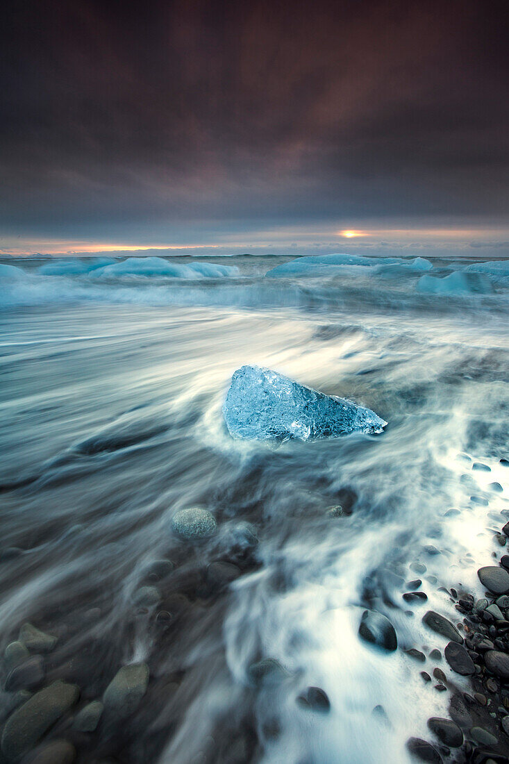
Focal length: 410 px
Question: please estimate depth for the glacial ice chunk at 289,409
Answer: The camera is 2.119 m from the glacial ice chunk at 289,409.

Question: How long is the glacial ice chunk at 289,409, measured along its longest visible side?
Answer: Best guess, 0.852 m.

